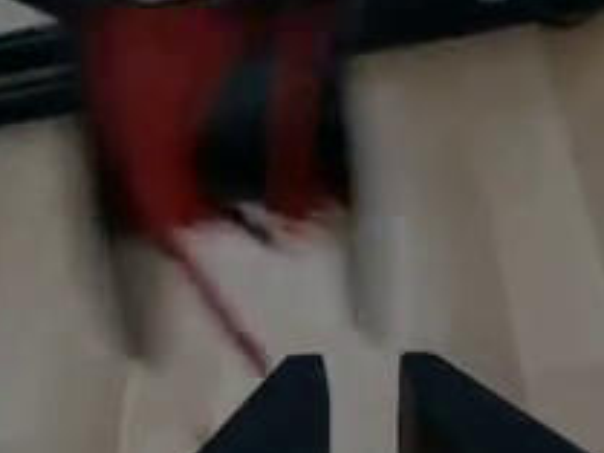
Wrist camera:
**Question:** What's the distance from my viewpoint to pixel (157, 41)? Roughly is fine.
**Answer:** Roughly 13 cm.

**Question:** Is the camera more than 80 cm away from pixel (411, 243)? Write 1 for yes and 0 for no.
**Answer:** 0

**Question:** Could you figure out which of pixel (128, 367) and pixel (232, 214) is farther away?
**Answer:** Pixel (128, 367) is the farther one.

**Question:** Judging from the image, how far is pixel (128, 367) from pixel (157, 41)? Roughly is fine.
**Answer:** About 32 cm, straight-line.

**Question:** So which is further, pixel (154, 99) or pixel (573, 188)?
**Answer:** Pixel (573, 188) sits farther back.

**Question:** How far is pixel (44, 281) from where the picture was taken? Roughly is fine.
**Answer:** 48 cm or so.

